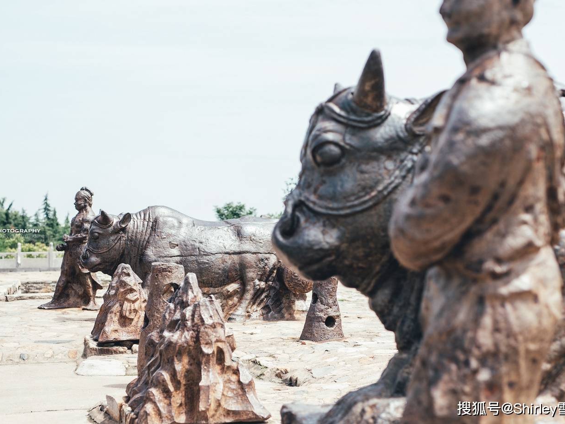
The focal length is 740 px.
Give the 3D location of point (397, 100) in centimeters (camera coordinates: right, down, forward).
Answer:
(37, -35, 236)

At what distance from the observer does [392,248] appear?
1.70 metres

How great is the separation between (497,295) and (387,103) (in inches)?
35.7

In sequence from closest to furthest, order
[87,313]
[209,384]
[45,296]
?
1. [209,384]
2. [87,313]
3. [45,296]

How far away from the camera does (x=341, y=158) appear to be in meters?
2.26

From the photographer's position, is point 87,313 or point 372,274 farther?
point 87,313

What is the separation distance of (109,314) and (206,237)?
8.61ft

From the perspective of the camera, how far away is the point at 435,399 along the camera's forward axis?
1.58 metres

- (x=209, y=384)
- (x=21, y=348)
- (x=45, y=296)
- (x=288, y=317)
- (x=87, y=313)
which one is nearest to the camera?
(x=209, y=384)

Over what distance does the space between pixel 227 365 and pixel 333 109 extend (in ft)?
7.36

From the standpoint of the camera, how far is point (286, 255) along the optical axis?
2299 millimetres

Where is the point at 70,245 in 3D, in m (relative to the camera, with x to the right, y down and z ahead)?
(-3.71, 0.59, 12.92)

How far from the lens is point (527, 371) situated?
160 cm

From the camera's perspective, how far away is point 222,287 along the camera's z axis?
10354 millimetres

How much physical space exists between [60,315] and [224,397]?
840 cm

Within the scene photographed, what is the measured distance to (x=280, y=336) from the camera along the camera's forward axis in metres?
8.43

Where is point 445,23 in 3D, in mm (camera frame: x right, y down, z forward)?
(398, -460, 1815)

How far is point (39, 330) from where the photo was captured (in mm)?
9829

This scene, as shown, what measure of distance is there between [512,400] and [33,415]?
440 centimetres

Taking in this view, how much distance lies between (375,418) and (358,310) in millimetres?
9741

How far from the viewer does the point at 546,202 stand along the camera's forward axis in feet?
5.52

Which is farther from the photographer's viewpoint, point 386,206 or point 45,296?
point 45,296

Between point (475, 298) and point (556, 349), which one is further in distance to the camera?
point (556, 349)
